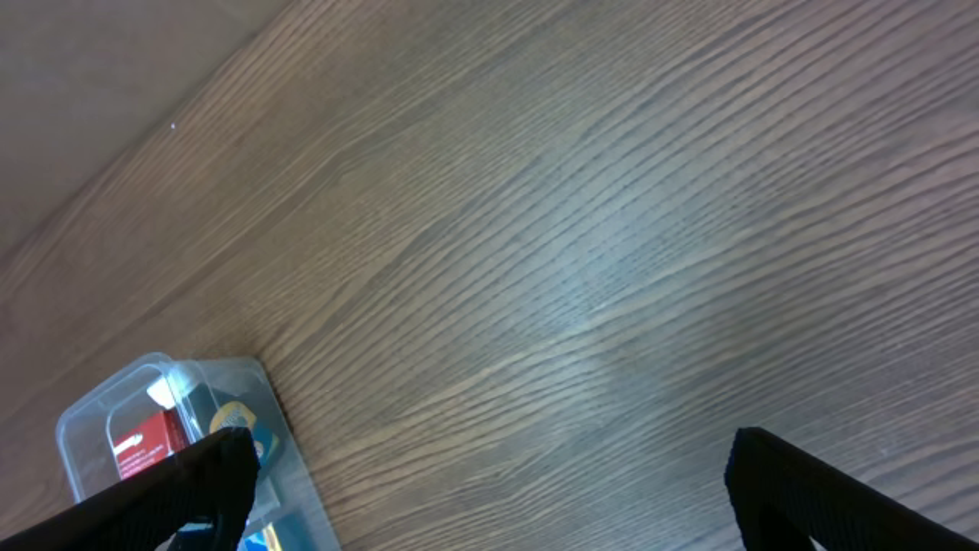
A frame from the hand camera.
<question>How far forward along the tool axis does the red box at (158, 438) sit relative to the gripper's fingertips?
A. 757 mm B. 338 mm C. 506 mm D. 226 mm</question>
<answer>D.</answer>
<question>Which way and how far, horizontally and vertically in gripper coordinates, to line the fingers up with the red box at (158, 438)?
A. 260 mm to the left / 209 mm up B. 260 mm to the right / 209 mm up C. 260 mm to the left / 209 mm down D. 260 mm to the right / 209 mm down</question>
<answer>C.</answer>
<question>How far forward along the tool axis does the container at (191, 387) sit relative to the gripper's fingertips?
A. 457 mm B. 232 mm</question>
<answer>B.</answer>
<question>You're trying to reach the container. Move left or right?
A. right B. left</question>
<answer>B.</answer>
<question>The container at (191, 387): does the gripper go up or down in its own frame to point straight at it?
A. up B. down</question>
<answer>B.</answer>
